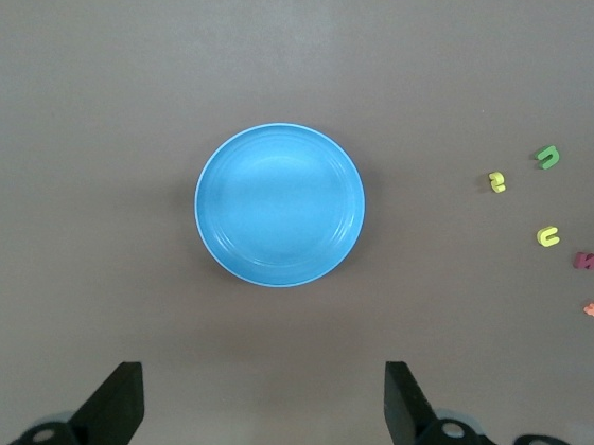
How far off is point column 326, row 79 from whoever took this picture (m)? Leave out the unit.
0.462
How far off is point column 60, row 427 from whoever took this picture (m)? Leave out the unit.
0.108
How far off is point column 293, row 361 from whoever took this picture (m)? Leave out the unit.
0.561
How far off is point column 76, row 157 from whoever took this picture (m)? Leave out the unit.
0.464
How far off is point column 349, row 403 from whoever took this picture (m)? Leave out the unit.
0.586
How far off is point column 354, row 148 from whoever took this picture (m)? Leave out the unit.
0.486
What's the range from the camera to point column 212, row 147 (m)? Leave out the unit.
0.474
